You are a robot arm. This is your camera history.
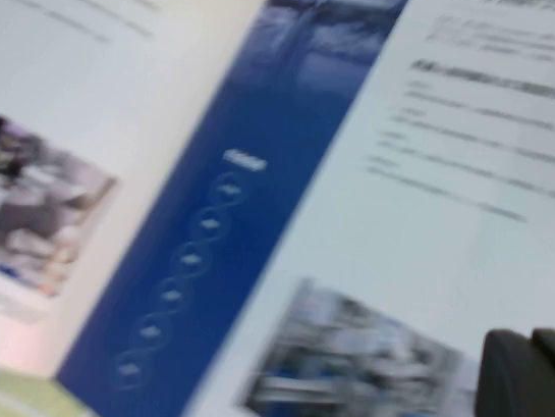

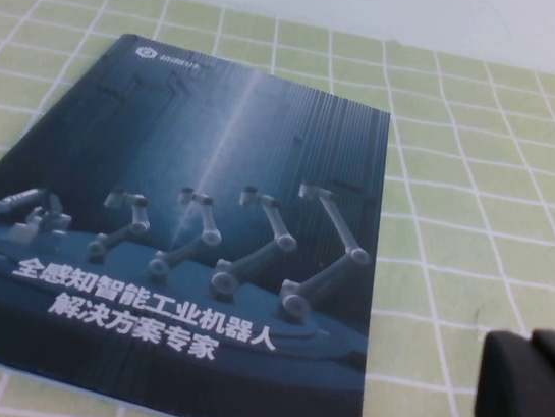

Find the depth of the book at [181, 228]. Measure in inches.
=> The camera is 12.9in from the book at [181, 228].
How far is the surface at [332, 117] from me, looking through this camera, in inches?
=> Roughly 17.7in.
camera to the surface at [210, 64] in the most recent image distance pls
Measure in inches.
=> I'd estimate 18.4in.
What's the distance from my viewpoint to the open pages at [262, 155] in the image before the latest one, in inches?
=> Somewhere near 11.5in.
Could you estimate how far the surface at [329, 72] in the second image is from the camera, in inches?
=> Roughly 19.9in.
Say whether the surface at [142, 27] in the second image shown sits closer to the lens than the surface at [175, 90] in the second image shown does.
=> no
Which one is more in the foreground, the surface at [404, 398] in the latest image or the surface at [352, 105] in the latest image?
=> The surface at [404, 398] in the latest image is nearer.
